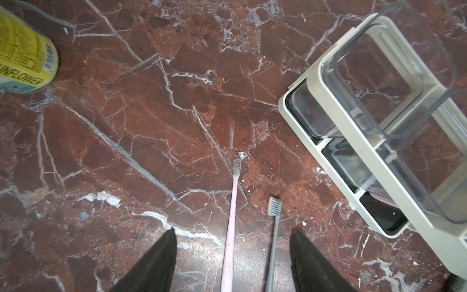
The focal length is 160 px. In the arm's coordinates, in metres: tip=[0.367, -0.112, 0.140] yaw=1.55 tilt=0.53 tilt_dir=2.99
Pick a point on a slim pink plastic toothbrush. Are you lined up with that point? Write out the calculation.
Slim pink plastic toothbrush: pixel (230, 227)
Spot straight below the gripper: (225, 190)
Gap right in the picture ≈ 0.007 m
Gap up in the picture ≈ -0.045 m
Picture right, in the arm's axes = (cos(yaw), sin(yaw)) = (cos(1.55), sin(1.55)) = (0.021, 1.000)
Picture up, in the arm's axes = (-sin(yaw), cos(yaw)) = (-1.000, 0.021)
Move = gap right · picture right + gap up · picture up = 0.007 · (0.021, 1.000) + (-0.045) · (-1.000, 0.021) = (0.045, 0.006) m
New position = tip + move = (0.367, -0.112) + (0.045, 0.006) = (0.412, -0.106) m
Length of the move = √(0.045² + 0.006²) = 0.045 m
Lined up (within 0.02 m)? 0.045 ≥ 0.02, so no
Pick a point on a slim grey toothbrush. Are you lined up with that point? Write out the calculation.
Slim grey toothbrush: pixel (274, 242)
Spot straight below the gripper: (225, 190)
Gap right in the picture ≈ 0.064 m
Gap up in the picture ≈ -0.063 m
Picture right, in the arm's axes = (cos(yaw), sin(yaw)) = (cos(1.55), sin(1.55)) = (0.021, 1.000)
Picture up, in the arm's axes = (-sin(yaw), cos(yaw)) = (-1.000, 0.021)
Move = gap right · picture right + gap up · picture up = 0.064 · (0.021, 1.000) + (-0.063) · (-1.000, 0.021) = (0.064, 0.063) m
New position = tip + move = (0.367, -0.112) + (0.064, 0.063) = (0.431, -0.049) m
Length of the move = √(0.064² + 0.063²) = 0.090 m
Lined up (within 0.02 m)? 0.090 ≥ 0.02, so no
